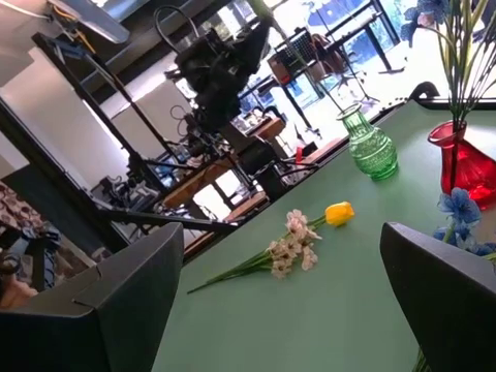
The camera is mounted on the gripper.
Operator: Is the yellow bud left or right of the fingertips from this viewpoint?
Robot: right
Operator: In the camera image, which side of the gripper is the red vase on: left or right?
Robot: right
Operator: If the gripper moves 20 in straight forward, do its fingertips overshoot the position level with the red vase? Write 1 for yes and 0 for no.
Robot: 1
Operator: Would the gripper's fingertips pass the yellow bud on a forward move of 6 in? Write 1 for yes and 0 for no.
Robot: 0
